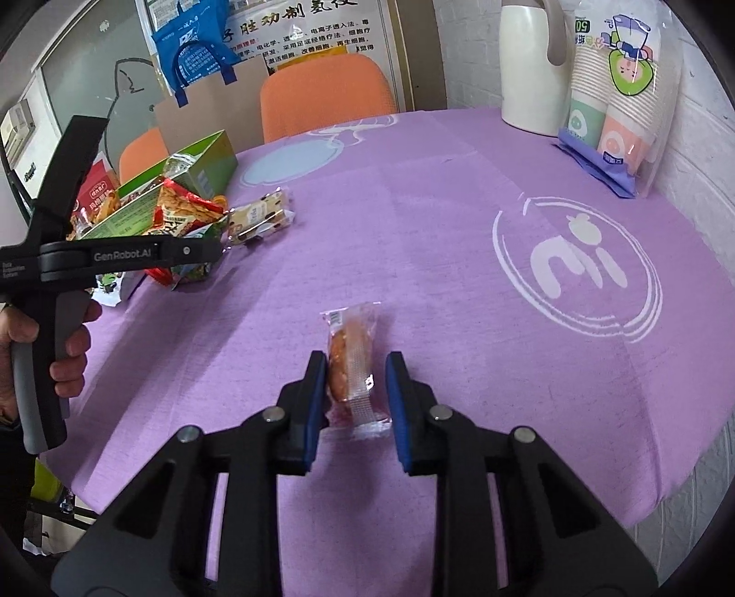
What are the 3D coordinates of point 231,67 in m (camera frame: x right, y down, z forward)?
(-0.374, -0.672, 0.597)

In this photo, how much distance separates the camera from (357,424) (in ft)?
0.362

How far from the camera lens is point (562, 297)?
0.134 meters

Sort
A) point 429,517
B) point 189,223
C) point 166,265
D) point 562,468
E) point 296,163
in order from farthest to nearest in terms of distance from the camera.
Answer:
point 296,163
point 189,223
point 166,265
point 429,517
point 562,468

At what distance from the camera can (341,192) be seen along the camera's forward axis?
0.262 meters

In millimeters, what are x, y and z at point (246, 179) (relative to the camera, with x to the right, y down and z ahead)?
(-151, -154, 355)

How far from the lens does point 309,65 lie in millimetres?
579

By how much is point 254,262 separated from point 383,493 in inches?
7.26

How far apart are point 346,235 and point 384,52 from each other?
100.7cm

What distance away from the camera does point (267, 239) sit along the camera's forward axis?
0.761 ft

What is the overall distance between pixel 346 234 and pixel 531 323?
14.4 centimetres

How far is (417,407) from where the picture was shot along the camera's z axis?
0.272 ft

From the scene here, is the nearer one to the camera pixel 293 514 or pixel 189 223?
pixel 293 514

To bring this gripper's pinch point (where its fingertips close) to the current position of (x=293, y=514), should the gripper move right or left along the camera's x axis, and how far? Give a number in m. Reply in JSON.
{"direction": "left", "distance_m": 0.028}

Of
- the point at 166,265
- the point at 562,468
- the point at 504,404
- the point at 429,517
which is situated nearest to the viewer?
the point at 562,468

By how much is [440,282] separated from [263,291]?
0.385ft

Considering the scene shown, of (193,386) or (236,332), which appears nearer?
(193,386)

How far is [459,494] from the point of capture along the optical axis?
4.7 cm

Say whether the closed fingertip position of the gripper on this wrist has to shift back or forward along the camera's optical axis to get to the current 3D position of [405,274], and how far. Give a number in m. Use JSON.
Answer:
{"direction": "forward", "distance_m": 0.044}

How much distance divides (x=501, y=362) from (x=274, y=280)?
153 millimetres

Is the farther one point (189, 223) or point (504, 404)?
point (189, 223)

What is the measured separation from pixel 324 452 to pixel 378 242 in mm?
141

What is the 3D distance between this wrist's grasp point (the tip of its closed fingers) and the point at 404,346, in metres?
0.028

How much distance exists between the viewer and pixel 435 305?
0.153 m

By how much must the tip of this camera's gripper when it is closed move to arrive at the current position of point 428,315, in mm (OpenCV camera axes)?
(39, -22, 20)

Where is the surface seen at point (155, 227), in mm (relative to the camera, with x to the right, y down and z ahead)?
(-208, -64, 237)

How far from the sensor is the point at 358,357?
11.5cm
